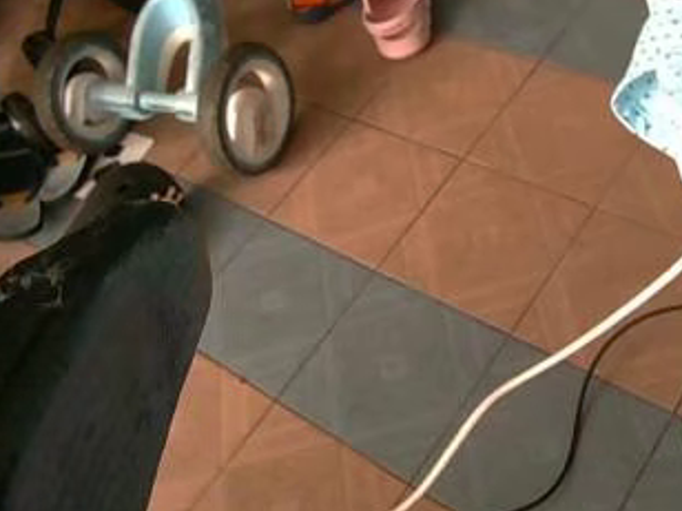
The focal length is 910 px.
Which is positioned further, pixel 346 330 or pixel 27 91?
pixel 27 91

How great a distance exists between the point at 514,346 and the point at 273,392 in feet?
0.887

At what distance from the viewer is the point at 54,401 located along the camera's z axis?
67 millimetres

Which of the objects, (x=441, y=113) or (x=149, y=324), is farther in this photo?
(x=441, y=113)

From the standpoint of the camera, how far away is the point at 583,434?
859 mm

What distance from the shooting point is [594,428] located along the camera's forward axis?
2.819ft

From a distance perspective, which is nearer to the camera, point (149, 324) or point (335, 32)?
point (149, 324)

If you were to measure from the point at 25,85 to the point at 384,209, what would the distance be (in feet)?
2.219

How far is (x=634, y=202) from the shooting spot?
0.975 meters

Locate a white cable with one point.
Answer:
(470, 425)

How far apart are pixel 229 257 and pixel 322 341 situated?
0.184m

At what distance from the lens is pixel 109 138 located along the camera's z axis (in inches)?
50.05

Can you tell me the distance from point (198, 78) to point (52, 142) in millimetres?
272

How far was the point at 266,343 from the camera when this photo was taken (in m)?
1.046

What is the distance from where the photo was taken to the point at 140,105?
1.209 m

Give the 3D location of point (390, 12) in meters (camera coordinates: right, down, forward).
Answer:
(0.069, -0.337, 1.224)

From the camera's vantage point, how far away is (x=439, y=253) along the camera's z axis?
1.026 m

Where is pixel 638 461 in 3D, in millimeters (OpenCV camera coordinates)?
(278, 192, 829)
